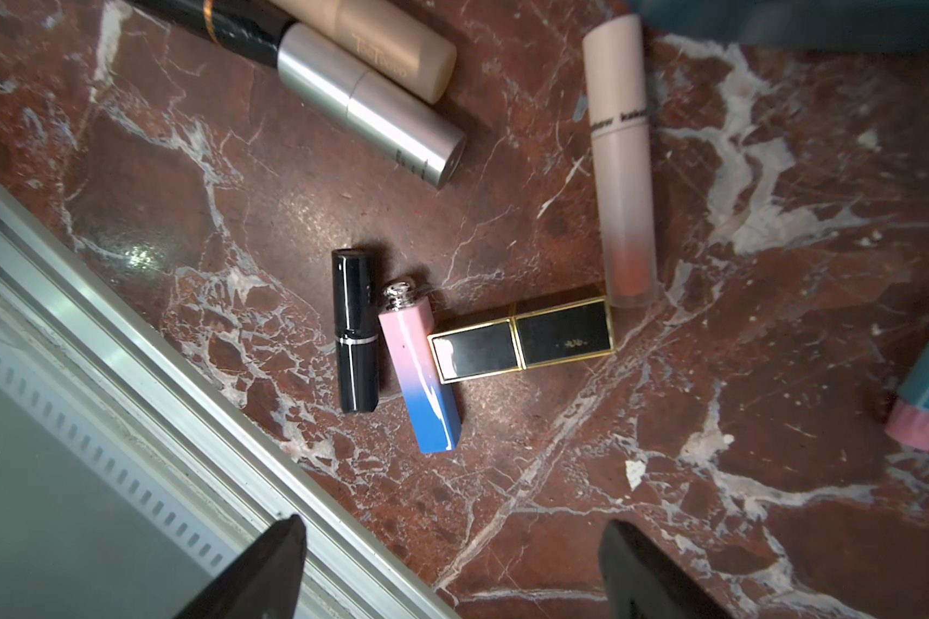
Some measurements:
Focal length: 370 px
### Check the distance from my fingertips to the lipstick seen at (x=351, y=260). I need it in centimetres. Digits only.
11.2

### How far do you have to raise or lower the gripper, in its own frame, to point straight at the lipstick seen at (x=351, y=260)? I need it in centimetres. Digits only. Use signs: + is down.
-4.0

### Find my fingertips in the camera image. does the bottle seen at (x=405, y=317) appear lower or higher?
higher

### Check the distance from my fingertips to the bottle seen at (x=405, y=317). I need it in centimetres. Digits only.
8.9

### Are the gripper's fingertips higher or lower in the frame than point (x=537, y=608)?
higher

